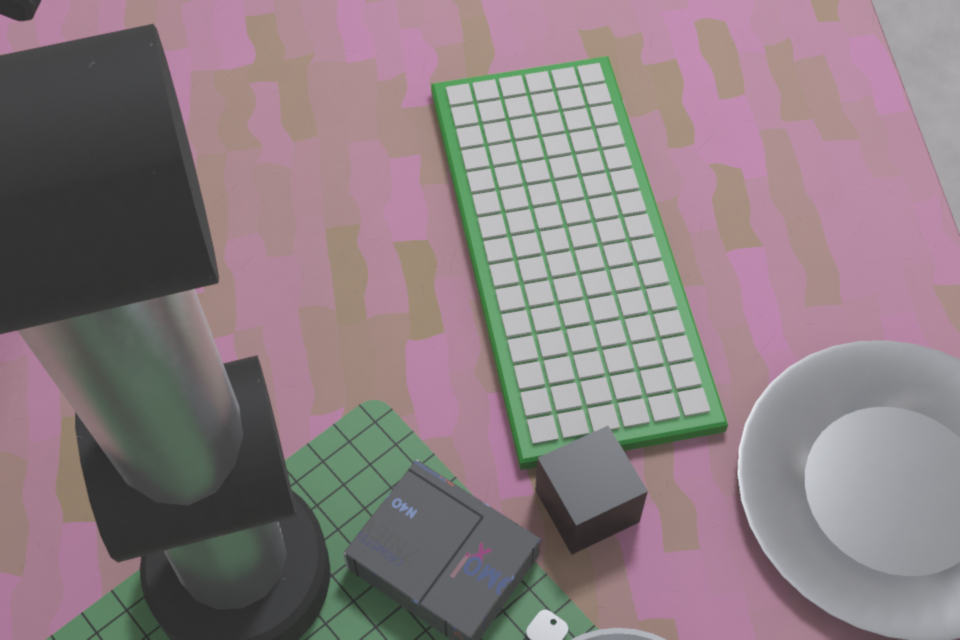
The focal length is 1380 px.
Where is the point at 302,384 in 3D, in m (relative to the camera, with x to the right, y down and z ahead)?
(-0.112, 0.041, 0.872)

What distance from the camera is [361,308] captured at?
35.45 inches

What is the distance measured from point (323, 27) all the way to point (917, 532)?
54.8 centimetres

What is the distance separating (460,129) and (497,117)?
0.091 ft

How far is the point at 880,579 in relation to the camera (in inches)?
31.48

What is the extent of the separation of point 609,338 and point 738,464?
11.3 centimetres

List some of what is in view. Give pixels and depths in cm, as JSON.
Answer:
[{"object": "cube", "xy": [590, 489], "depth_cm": 78.5}]

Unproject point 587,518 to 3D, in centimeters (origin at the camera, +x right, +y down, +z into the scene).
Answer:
(6.0, 11.2, 77.6)

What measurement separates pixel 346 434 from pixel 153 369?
37.6cm

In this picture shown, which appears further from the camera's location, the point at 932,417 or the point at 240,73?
the point at 240,73

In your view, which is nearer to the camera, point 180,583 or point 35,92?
point 35,92

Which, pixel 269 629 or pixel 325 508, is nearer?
pixel 269 629

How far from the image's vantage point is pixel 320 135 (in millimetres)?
972

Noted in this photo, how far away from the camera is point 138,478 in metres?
0.59

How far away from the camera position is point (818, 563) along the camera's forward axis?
0.80m

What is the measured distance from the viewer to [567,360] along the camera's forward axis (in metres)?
0.86

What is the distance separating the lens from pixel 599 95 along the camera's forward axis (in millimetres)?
969

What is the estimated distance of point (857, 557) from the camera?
80.9cm
